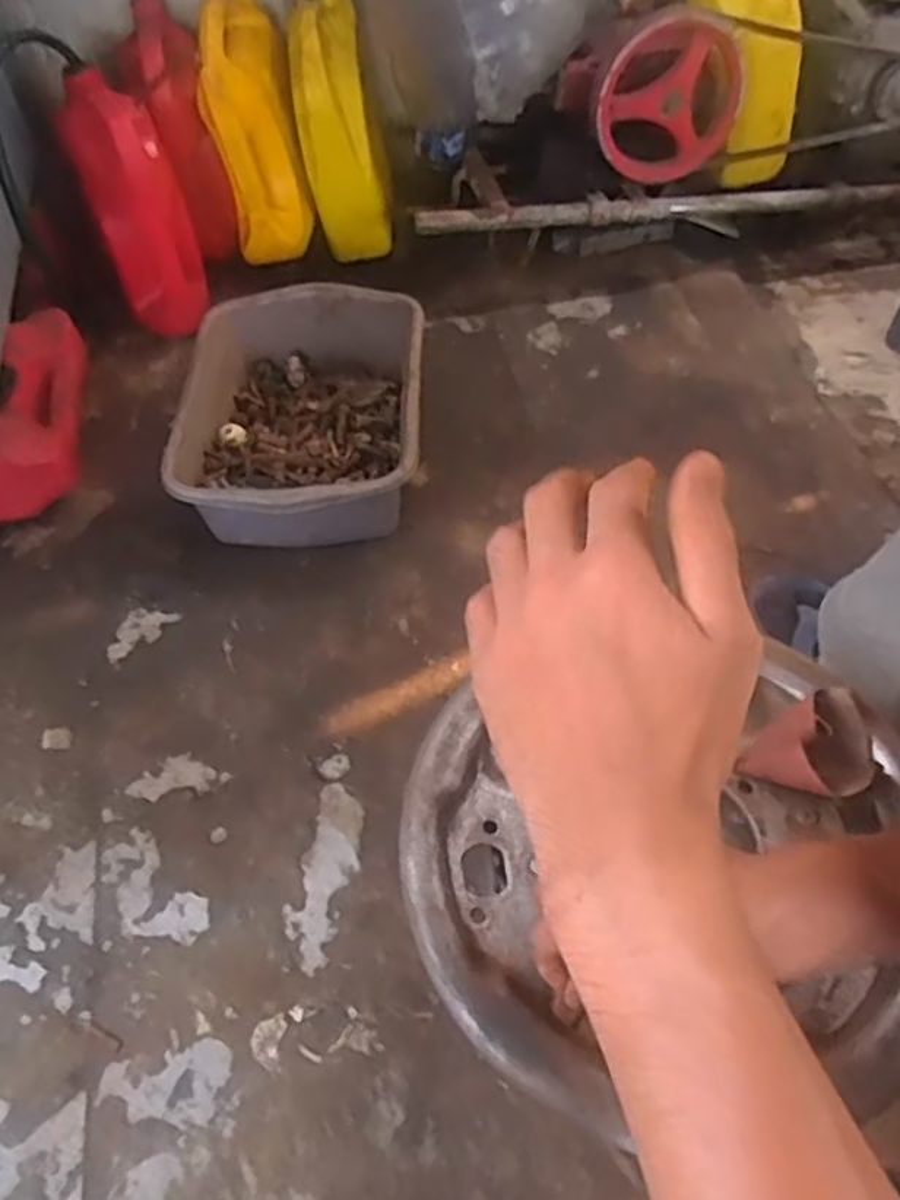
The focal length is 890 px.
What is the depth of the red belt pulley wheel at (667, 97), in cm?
110.3
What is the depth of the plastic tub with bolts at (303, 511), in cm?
101.4
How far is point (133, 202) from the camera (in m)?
1.051
